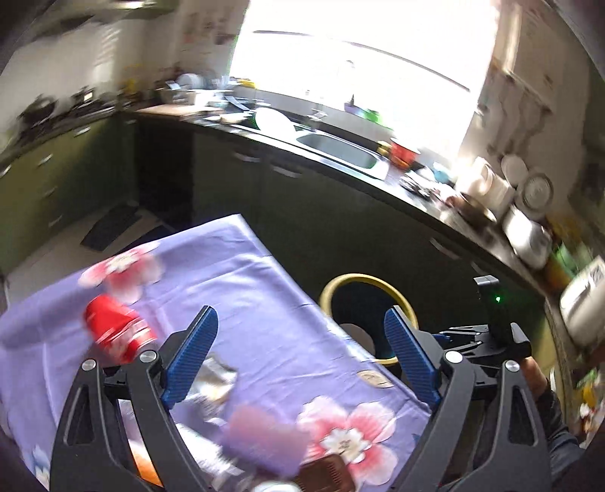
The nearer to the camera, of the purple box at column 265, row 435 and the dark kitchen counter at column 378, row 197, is the purple box.
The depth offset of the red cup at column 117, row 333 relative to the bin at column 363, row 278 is -344 millimetres.
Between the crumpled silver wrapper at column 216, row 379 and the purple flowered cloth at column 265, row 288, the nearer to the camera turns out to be the crumpled silver wrapper.
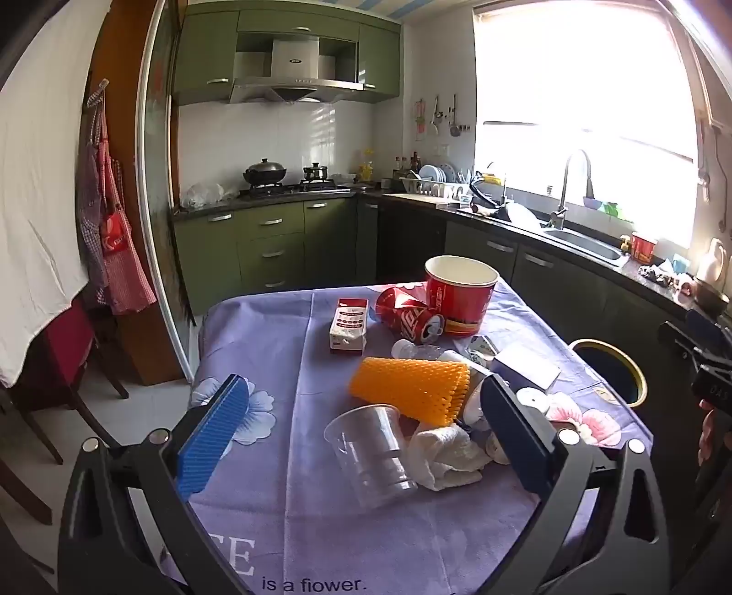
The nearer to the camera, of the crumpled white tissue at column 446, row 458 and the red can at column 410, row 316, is the crumpled white tissue.
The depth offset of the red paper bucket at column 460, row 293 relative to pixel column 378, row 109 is -1723 millimetres.
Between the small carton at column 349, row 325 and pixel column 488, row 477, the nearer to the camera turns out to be pixel column 488, row 477.
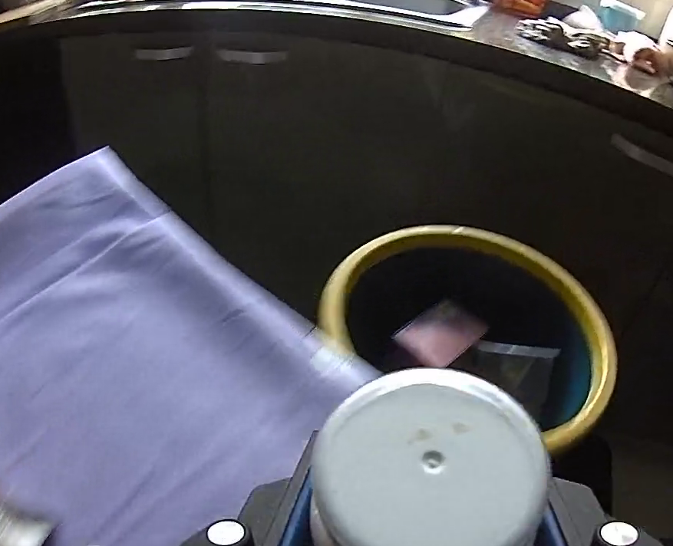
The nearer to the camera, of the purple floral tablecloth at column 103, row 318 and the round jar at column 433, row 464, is the round jar.
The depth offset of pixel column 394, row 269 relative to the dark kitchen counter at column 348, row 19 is -173 millimetres.
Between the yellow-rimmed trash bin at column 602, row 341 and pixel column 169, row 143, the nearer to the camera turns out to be the yellow-rimmed trash bin at column 602, row 341.
